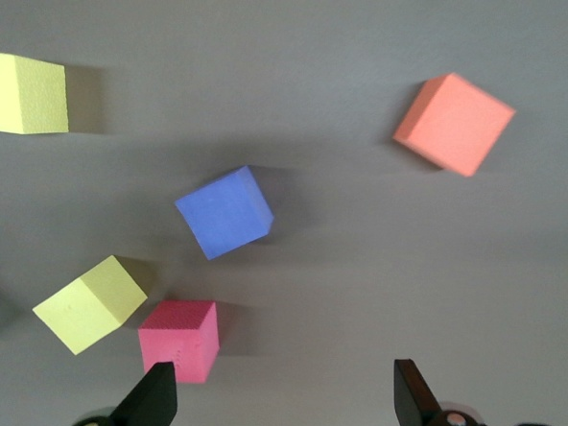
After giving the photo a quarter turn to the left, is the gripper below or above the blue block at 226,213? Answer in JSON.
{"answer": "above"}
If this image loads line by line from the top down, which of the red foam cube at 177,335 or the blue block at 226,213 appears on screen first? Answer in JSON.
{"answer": "the blue block"}
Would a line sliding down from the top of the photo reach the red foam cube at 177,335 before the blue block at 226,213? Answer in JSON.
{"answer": "no"}
